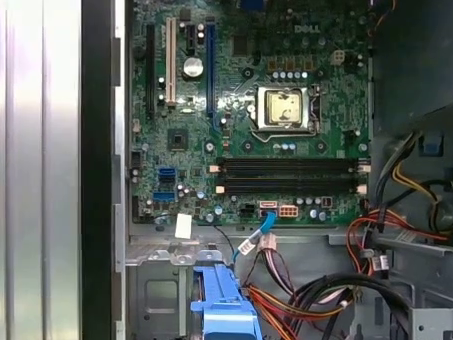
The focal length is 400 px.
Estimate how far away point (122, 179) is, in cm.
25.5
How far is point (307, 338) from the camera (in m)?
0.418
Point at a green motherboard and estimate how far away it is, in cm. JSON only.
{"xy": [250, 111], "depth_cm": 40.6}
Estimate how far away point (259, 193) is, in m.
0.404
